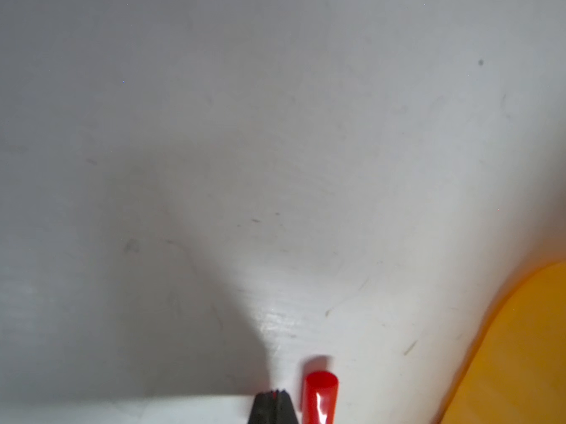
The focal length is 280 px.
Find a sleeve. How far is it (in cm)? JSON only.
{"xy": [320, 405], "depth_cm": 10.3}
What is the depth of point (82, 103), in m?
0.055
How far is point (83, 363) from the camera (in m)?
0.075
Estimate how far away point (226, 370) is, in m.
0.092
